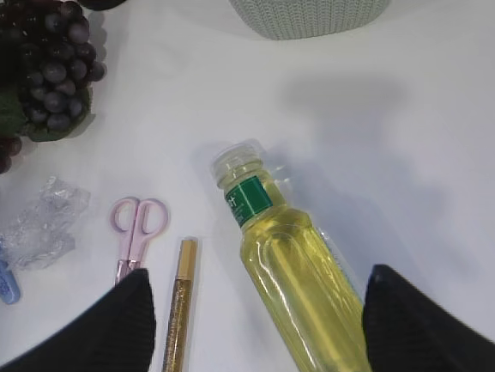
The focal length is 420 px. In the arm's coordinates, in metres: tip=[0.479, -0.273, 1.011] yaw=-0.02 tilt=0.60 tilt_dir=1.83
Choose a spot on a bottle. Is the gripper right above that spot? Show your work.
Bottle: pixel (311, 301)
Going straight down, the gripper lands at: (299, 263)
Error right in the picture ~ 0.007 m
Error up in the picture ~ -0.025 m
Picture right, in the arm's axes = (cos(yaw), sin(yaw)) = (cos(-0.02), sin(-0.02)) = (1.000, -0.020)
Picture up, in the arm's axes = (-sin(yaw), cos(yaw)) = (0.020, 1.000)
Move = error right * picture right + error up * picture up = 0.007 * (1.000, -0.020) + (-0.025) * (0.020, 1.000) = (0.007, -0.025) m
Goal = tip + move = (0.479, -0.273) + (0.007, -0.025) = (0.486, -0.298) m
Distance to move = sqrt(0.007**2 + (-0.025)**2) = 0.026 m
Lined up (within 0.02 m)? 0.026 >= 0.02, so no
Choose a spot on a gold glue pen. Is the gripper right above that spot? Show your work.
Gold glue pen: pixel (176, 338)
Going straight down, the gripper lands at: (299, 263)
Error right in the picture ~ -0.102 m
Error up in the picture ~ -0.059 m
Picture right, in the arm's axes = (cos(yaw), sin(yaw)) = (cos(-0.02), sin(-0.02)) = (1.000, -0.020)
Picture up, in the arm's axes = (-sin(yaw), cos(yaw)) = (0.020, 1.000)
Move = error right * picture right + error up * picture up = -0.102 * (1.000, -0.020) + (-0.059) * (0.020, 1.000) = (-0.103, -0.057) m
Goal = tip + move = (0.479, -0.273) + (-0.103, -0.057) = (0.376, -0.330) m
Distance to move = sqrt((-0.103)**2 + (-0.057)**2) = 0.118 m
Lined up (within 0.02 m)? 0.118 >= 0.02, so no
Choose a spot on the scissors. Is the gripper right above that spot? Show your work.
Scissors: pixel (134, 238)
Going straight down, the gripper lands at: (299, 263)
Error right in the picture ~ -0.146 m
Error up in the picture ~ 0.020 m
Picture right, in the arm's axes = (cos(yaw), sin(yaw)) = (cos(-0.02), sin(-0.02)) = (1.000, -0.020)
Picture up, in the arm's axes = (-sin(yaw), cos(yaw)) = (0.020, 1.000)
Move = error right * picture right + error up * picture up = -0.146 * (1.000, -0.020) + 0.020 * (0.020, 1.000) = (-0.146, 0.023) m
Goal = tip + move = (0.479, -0.273) + (-0.146, 0.023) = (0.333, -0.250) m
Distance to move = sqrt((-0.146)**2 + 0.023**2) = 0.148 m
Lined up (within 0.02 m)? 0.148 >= 0.02, so no
